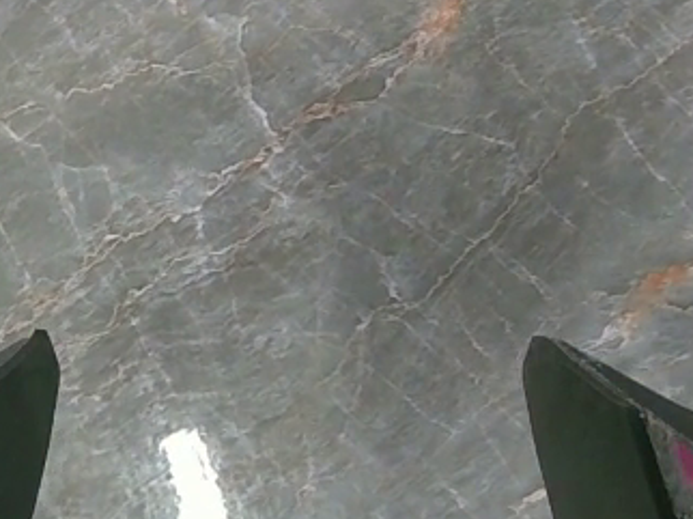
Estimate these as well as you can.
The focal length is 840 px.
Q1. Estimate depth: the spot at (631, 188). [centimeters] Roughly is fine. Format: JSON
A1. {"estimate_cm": 24}

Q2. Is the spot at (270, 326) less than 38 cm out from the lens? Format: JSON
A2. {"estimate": true}

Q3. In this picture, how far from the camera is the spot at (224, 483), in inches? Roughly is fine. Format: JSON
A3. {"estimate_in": 10}

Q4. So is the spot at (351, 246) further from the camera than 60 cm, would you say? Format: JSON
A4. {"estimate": false}

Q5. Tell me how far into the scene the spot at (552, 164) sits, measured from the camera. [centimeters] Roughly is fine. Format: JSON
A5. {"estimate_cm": 24}

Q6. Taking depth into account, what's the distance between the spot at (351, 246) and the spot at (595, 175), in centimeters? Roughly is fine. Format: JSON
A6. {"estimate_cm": 7}

